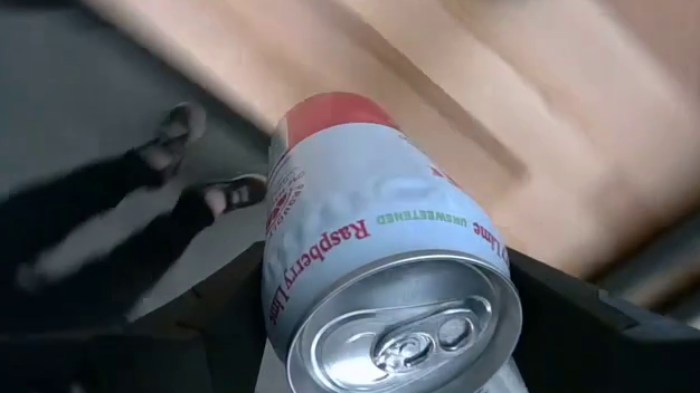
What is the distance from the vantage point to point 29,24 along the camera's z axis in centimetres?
23.7

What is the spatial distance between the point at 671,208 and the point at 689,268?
0.04 meters

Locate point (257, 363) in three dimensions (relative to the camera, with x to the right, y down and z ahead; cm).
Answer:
(-2.3, 4.1, 8.9)

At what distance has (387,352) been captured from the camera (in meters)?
0.08

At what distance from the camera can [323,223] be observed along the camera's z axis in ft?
0.25

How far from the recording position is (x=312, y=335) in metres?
0.07

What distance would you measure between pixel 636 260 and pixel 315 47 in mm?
266

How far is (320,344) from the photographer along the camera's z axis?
3.00 inches

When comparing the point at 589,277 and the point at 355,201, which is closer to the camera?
the point at 355,201

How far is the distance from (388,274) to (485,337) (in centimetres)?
3.6

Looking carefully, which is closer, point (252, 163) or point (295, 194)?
point (295, 194)

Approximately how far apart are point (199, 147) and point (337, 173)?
0.21m

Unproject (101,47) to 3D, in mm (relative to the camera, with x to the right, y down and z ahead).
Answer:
(-170, -102, 247)

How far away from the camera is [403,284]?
0.243 ft

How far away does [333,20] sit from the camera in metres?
0.22

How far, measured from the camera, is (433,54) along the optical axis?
0.22 meters

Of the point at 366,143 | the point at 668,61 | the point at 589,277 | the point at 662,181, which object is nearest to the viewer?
the point at 366,143

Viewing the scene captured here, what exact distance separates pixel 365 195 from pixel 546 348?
5.2 cm

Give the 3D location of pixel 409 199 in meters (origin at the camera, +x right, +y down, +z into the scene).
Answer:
(0.013, 0.001, 0.077)

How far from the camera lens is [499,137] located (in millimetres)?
239

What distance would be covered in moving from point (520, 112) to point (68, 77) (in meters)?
0.31

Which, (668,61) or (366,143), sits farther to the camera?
(668,61)

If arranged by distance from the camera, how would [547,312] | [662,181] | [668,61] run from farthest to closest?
1. [662,181]
2. [668,61]
3. [547,312]
